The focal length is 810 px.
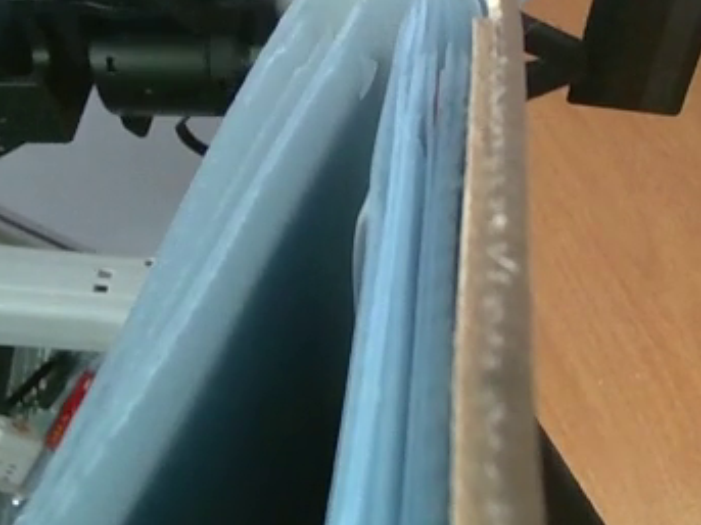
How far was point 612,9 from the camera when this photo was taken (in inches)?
12.75

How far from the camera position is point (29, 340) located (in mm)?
515

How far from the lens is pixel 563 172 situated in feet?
1.856

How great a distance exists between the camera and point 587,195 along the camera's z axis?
0.540 m

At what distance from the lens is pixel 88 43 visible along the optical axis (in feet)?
1.065

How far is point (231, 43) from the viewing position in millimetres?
315

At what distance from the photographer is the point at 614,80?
0.334m

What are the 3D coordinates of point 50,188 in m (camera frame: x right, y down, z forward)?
(-0.289, -0.074, 0.816)

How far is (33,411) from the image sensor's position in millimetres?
1019

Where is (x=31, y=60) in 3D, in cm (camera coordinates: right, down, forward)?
(-12.3, -7.9, 32.2)

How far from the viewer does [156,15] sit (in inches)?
12.13

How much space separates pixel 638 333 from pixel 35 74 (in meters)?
0.346

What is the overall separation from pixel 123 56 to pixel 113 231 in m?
0.566

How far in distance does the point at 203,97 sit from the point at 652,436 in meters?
0.296

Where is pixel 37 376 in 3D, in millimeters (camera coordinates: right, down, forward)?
(-380, 137, 1062)

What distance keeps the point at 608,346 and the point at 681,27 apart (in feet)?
0.745

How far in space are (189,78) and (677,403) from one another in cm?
30.6
